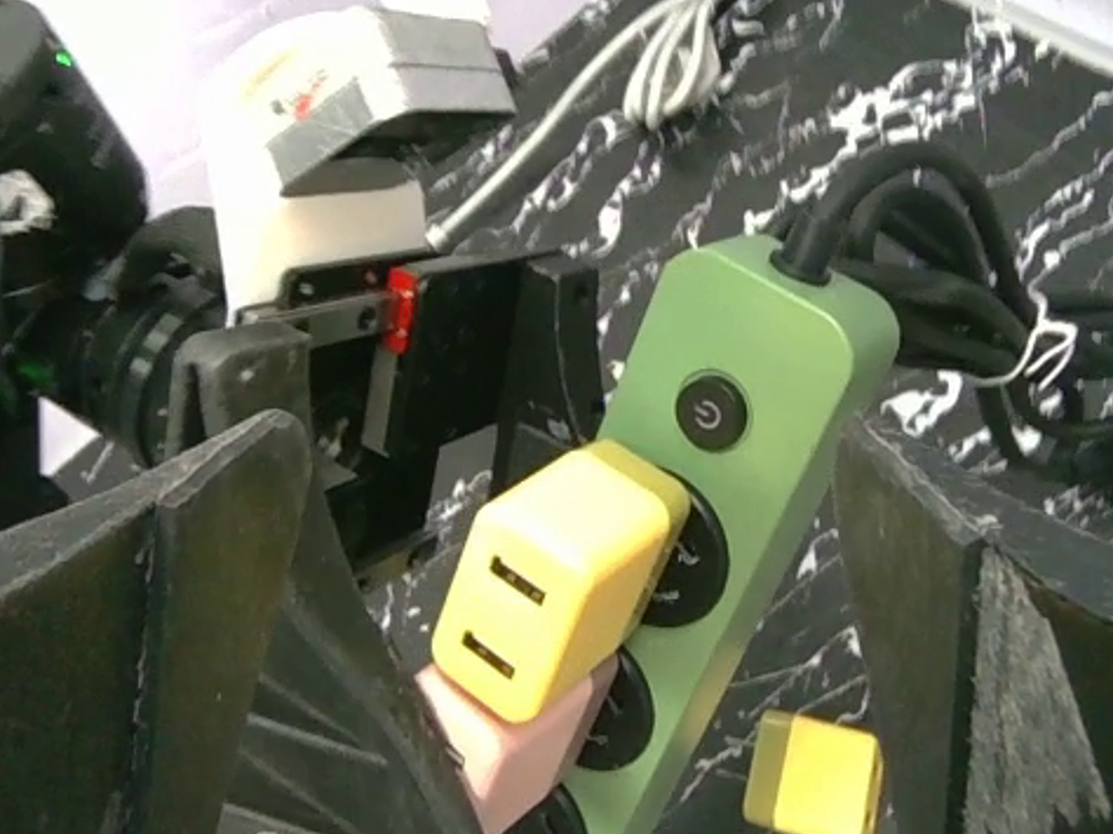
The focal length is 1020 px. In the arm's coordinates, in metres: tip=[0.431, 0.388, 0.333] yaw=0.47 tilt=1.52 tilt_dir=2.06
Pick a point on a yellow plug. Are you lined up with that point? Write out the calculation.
Yellow plug: at (569, 543)
Spot straight below the gripper: (934, 814)
Error right in the image ~ -0.017 m
Error up in the image ~ 0.001 m
Image right, in the arm's axes = (cos(yaw), sin(yaw)) = (cos(0.47), sin(0.47)) = (0.892, 0.453)
Image up, in the arm's axes = (-sin(yaw), cos(yaw)) = (-0.453, 0.892)
Move = error right * image right + error up * image up = -0.017 * (0.892, 0.453) + 0.001 * (-0.453, 0.892) = (-0.016, -0.007) m
New position = tip + move = (0.431, 0.388) + (-0.016, -0.007) = (0.415, 0.381) m
Distance to move = sqrt((-0.016)**2 + (-0.007)**2) = 0.017 m
Lined up (within 0.02 m)? 0.017 < 0.02, so yes
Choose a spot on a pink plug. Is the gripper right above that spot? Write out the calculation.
Pink plug: at (515, 759)
Spot straight below the gripper: (934, 814)
Error right in the image ~ -0.045 m
Error up in the image ~ -0.027 m (measured in the arm's xy plane; from this camera angle, the point appears above the landing spot)
Image right, in the arm's axes = (cos(yaw), sin(yaw)) = (cos(0.47), sin(0.47)) = (0.892, 0.453)
Image up, in the arm's axes = (-sin(yaw), cos(yaw)) = (-0.453, 0.892)
Move = error right * image right + error up * image up = -0.045 * (0.892, 0.453) + (-0.027) * (-0.453, 0.892) = (-0.028, -0.044) m
New position = tip + move = (0.431, 0.388) + (-0.028, -0.044) = (0.403, 0.344) m
Distance to move = sqrt((-0.028)**2 + (-0.044)**2) = 0.052 m
Lined up (within 0.02 m)? 0.052 >= 0.02, so no
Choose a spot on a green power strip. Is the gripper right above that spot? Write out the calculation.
Green power strip: at (757, 367)
Spot straight below the gripper: (934, 814)
Error right in the image ~ 0.016 m (measured in the arm's xy plane; from this camera angle, the point appears left of the landing spot)
Error up in the image ~ 0.039 m
Image right, in the arm's axes = (cos(yaw), sin(yaw)) = (cos(0.47), sin(0.47)) = (0.892, 0.453)
Image up, in the arm's axes = (-sin(yaw), cos(yaw)) = (-0.453, 0.892)
Move = error right * image right + error up * image up = 0.016 * (0.892, 0.453) + 0.039 * (-0.453, 0.892) = (-0.003, 0.042) m
New position = tip + move = (0.431, 0.388) + (-0.003, 0.042) = (0.428, 0.430) m
Distance to move = sqrt((-0.003)**2 + 0.042**2) = 0.042 m
Lined up (within 0.02 m)? 0.042 >= 0.02, so no
